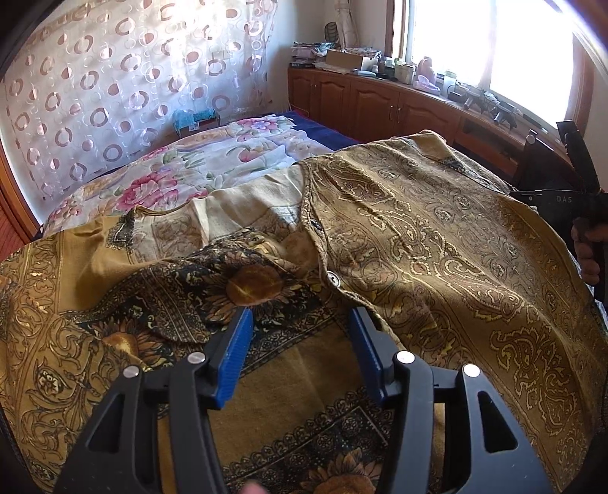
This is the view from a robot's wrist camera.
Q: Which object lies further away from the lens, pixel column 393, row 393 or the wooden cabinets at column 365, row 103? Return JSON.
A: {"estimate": "wooden cabinets at column 365, row 103"}
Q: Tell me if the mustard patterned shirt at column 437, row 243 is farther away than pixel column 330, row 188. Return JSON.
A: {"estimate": false}
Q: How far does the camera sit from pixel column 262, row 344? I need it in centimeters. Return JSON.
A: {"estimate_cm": 11.3}
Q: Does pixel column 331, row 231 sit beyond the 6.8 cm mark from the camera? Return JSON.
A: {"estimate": true}
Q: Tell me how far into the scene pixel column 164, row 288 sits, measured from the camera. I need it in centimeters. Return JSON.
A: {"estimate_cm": 12.5}
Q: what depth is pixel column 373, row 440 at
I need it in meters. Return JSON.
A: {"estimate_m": 0.082}
